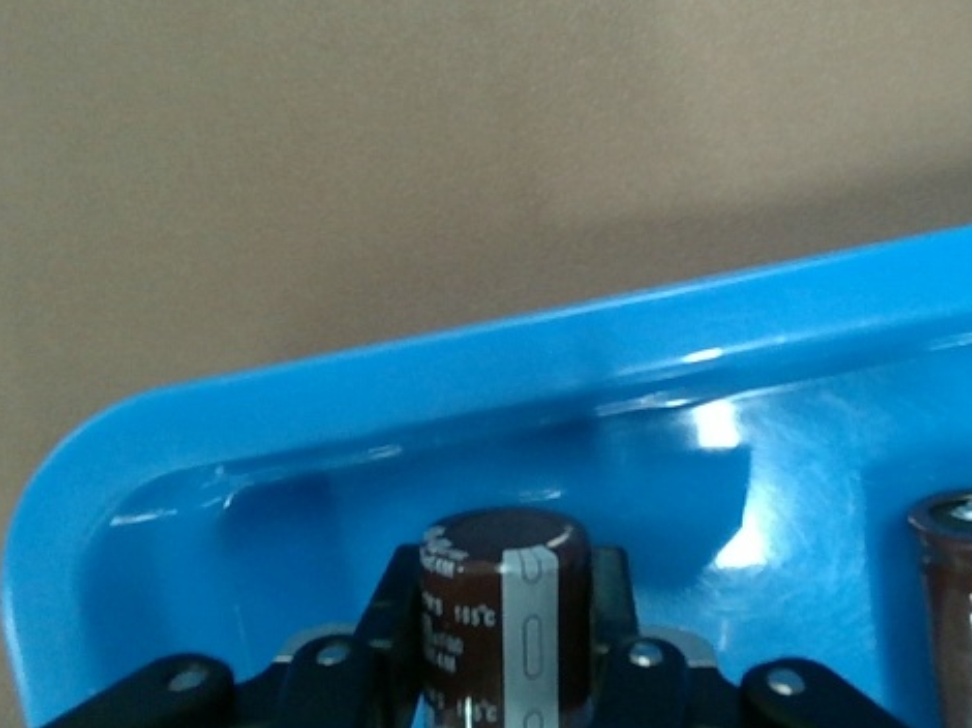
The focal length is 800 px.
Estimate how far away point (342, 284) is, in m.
0.157
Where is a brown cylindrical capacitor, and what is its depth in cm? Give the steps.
Location: (503, 586)
Edge pixels: (424, 656), (588, 656)
Apparent span = 588 - 424 = 164 px
Actual span: about 2.6 cm
Depth = focal length * actual span / apparent span = 800 * 2.6 / 164 = 12.7 cm
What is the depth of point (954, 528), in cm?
13.7
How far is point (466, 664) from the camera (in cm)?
12.5
